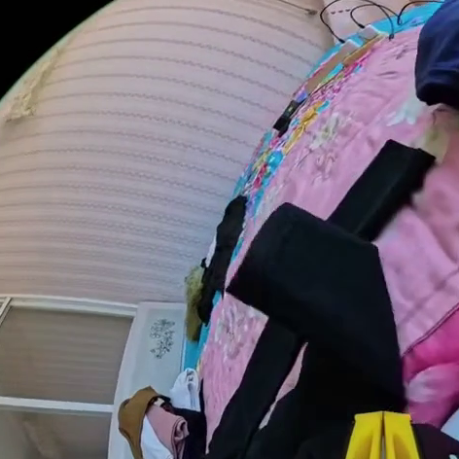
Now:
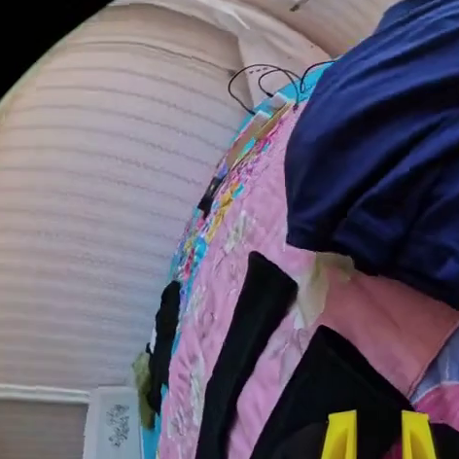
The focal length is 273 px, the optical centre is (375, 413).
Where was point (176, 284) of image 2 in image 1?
[242, 198]
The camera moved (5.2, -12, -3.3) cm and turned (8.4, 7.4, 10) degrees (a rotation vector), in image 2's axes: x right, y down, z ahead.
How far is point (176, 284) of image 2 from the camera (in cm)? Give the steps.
In image 1: (242, 198)
Lens distortion: too large to triangulate
Depth: about 104.4 cm
